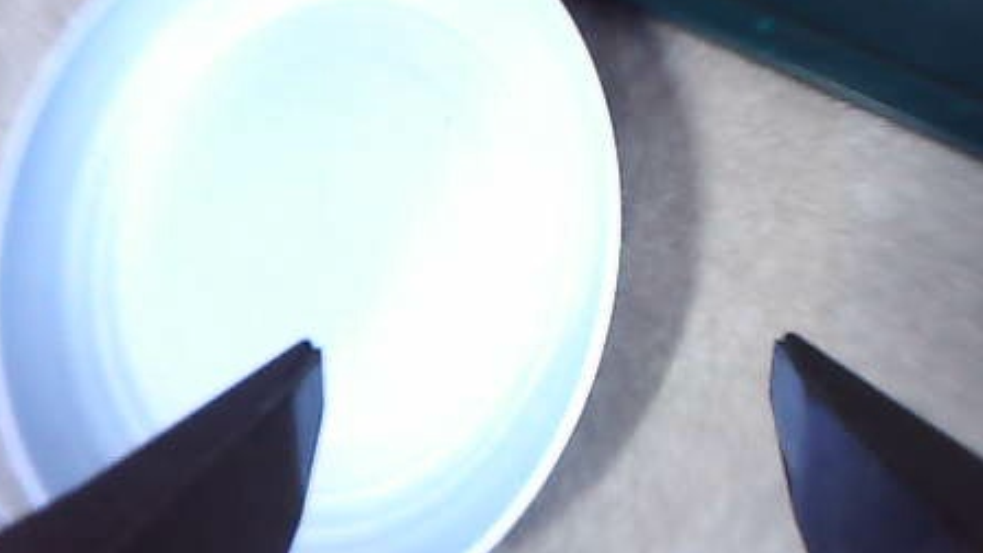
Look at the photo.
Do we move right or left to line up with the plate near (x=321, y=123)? Left.
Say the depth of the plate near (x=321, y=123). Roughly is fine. 29 cm.
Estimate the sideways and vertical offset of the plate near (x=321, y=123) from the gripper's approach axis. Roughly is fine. Left by 7 cm, then down by 3 cm.
